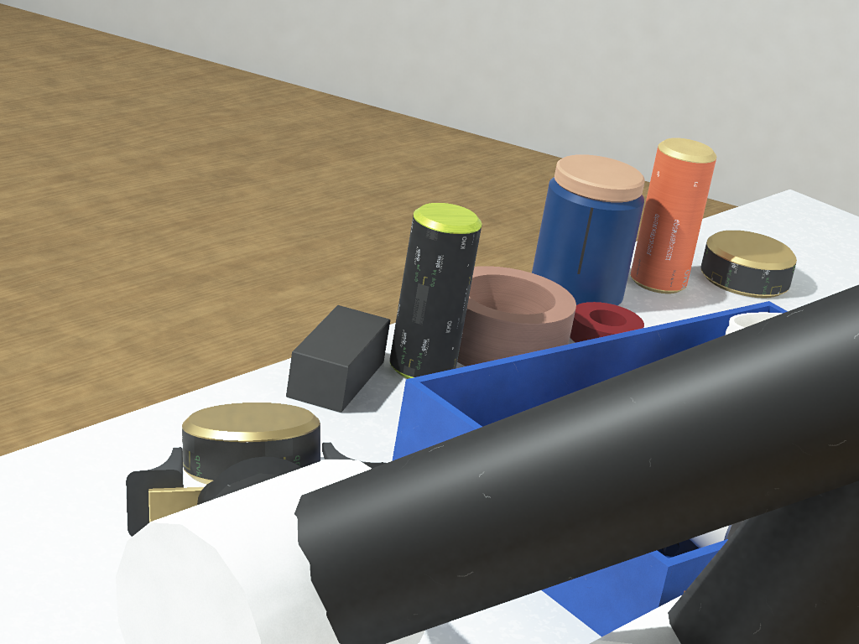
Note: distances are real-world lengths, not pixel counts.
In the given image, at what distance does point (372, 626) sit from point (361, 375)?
598mm

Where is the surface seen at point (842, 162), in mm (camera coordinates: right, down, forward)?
(987, -382, 4552)

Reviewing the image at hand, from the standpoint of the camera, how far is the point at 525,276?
1592 millimetres

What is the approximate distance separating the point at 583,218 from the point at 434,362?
0.740ft

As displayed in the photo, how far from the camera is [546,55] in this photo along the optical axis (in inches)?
186.26

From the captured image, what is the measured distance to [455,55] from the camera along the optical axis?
481.8 centimetres

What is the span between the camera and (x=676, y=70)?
4.624 metres

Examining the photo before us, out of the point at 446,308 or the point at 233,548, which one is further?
the point at 446,308

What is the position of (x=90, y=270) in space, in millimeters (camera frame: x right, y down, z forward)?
(-668, -102, 3751)

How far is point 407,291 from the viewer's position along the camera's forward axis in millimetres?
1466

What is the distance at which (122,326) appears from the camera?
11.636 ft

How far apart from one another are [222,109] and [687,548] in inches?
140.33

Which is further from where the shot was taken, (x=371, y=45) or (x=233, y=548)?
(x=371, y=45)

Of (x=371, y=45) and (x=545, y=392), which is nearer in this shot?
(x=545, y=392)

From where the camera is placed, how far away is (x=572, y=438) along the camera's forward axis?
82.3cm

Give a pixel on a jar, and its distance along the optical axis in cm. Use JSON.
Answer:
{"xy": [590, 227], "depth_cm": 162.4}

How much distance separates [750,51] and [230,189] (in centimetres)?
129.0

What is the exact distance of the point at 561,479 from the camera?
2.691ft
